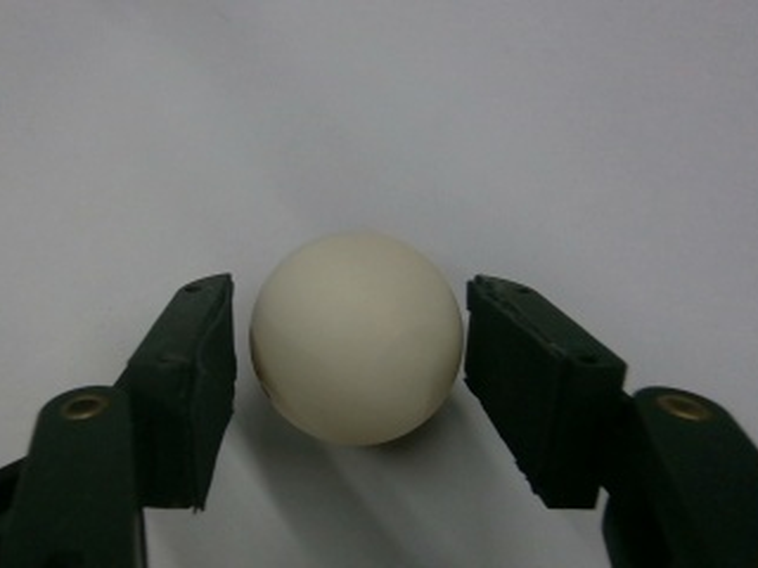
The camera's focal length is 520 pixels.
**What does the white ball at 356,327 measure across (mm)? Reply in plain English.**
The white ball at 356,327 is approximately 35 mm in width.

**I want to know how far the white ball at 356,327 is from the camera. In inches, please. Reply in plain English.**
The white ball at 356,327 appears at a camera distance of 3.1 in.

